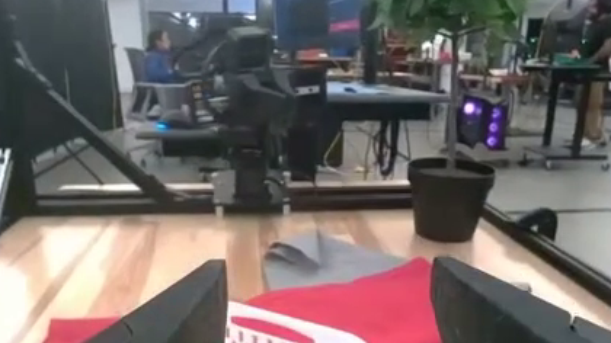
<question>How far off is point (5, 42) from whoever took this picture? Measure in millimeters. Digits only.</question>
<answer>653</answer>
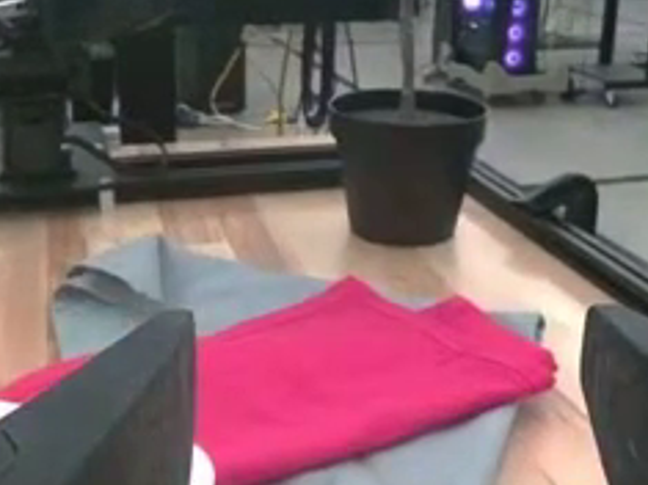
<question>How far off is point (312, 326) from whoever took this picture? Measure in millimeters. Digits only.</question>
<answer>523</answer>
